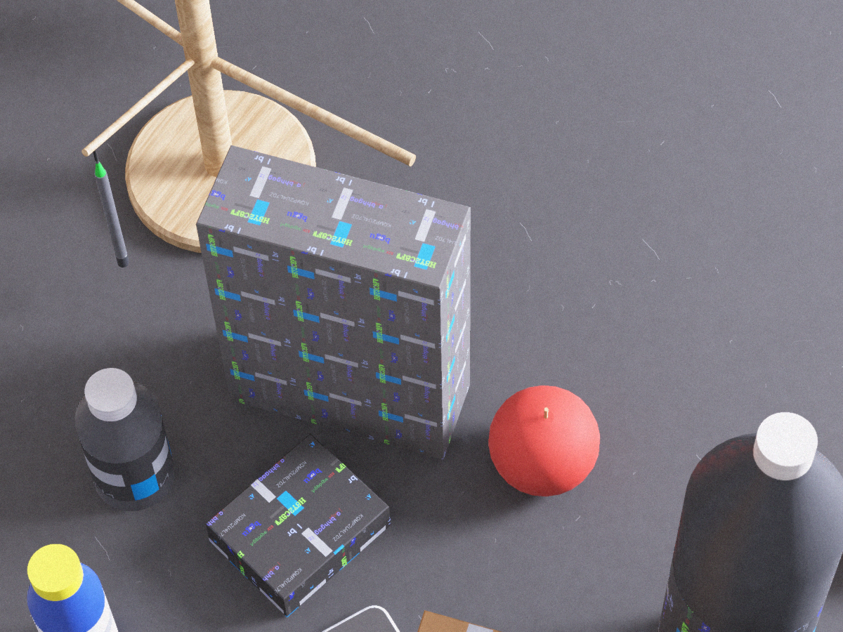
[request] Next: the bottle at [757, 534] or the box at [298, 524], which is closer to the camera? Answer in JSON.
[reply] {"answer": "bottle"}
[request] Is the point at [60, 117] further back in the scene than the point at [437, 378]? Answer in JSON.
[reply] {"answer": true}
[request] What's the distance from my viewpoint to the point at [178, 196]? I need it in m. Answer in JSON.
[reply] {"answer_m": 1.53}
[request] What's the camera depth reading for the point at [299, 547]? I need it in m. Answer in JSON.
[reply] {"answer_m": 1.37}
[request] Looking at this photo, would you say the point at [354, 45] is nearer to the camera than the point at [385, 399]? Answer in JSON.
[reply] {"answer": false}
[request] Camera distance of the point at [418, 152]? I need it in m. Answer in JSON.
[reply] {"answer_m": 1.56}
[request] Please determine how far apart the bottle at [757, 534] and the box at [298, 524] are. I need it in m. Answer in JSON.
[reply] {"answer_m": 0.36}
